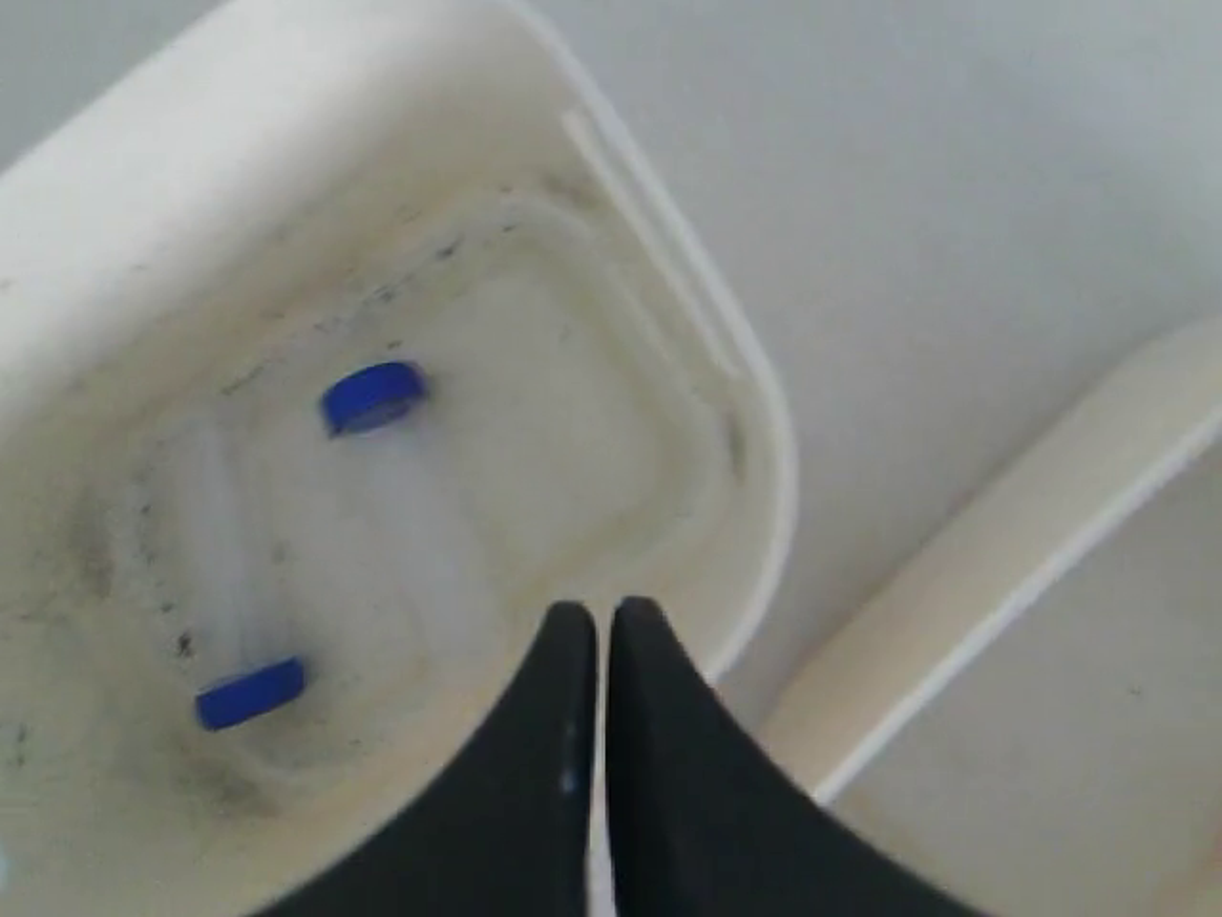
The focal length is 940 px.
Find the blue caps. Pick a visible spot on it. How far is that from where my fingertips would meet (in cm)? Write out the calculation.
Where the fingertips would meet: pixel (604, 669), depth ≈ 12.0 cm
Blue caps: pixel (252, 692), depth ≈ 34.6 cm
Ahead = object depth - fingertip depth = 34.6 - 12.0 = 22.6 cm
Right of the fingertips ≈ -12.9 cm
Down from the fingertips ≈ 6.8 cm
Total distance = √(ahead² + right² + down²) = √(22.6² + (-12.9)² + 6.8²) = 26.9 cm
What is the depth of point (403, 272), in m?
0.342
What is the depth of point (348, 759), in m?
0.347
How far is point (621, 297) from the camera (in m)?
0.333
